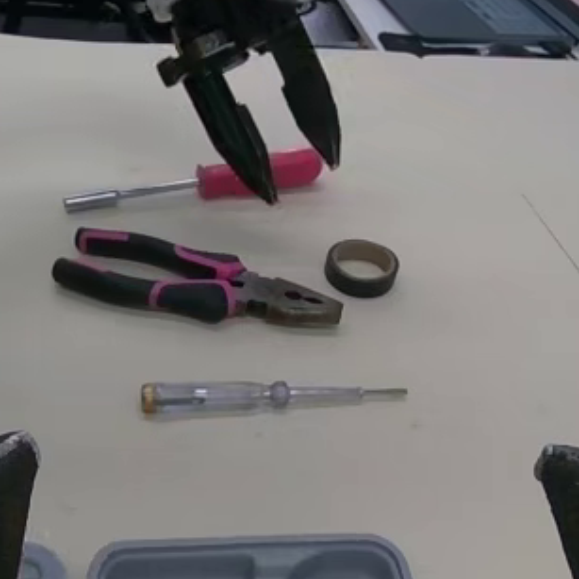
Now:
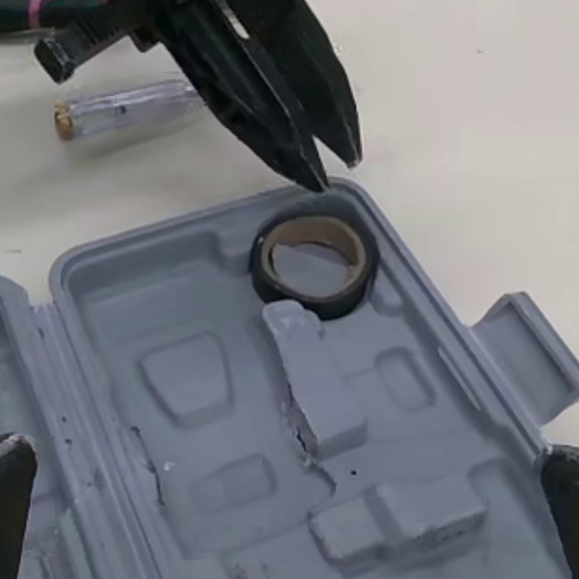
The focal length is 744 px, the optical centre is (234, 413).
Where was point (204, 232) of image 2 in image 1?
[243, 556]
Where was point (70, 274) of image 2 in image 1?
[111, 565]
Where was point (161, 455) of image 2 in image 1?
out of view
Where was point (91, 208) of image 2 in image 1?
[153, 494]
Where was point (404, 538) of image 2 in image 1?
out of view
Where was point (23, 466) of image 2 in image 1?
on the gripper
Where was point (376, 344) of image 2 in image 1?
out of view
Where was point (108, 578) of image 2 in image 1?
out of view
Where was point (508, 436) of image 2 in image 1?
out of view
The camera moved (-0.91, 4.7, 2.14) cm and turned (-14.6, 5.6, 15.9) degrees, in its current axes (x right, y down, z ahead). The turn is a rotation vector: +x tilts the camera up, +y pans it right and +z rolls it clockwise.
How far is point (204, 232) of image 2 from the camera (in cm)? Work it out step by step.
Same point in image 1: (243, 556)
Lens distortion: small
With the camera's turn undone = (243, 556) rotated by (14.6, -5.6, -15.9) degrees = (183, 369)
Shift in y = 369 - 232 = 137 px
Pixels from centre = 369 - 413 = -44 px
Depth = (focal length * move down - pixels from centre * move ahead) / shift = (744 * 4.7 - (-44) * 2.14) / 137 = (3496.8 - (-94.16)) / 137 = 3590.96 / 137 = 26.2 cm
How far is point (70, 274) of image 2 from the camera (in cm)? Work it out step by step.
Same point in image 1: (111, 565)
Lens distortion: small
With the camera's turn undone = (111, 565) rotated by (14.6, -5.6, -15.9) degrees = (60, 414)
Shift in y = 414 - 274 = 140 px
Pixels from centre = 414 - 413 = 1 px
Depth = (focal length * move down - pixels from centre * move ahead) / shift = (744 * 4.7 - 1 * 2.14) / 140 = (3496.8 - 2.14) / 140 = 3494.66 / 140 = 25.0 cm
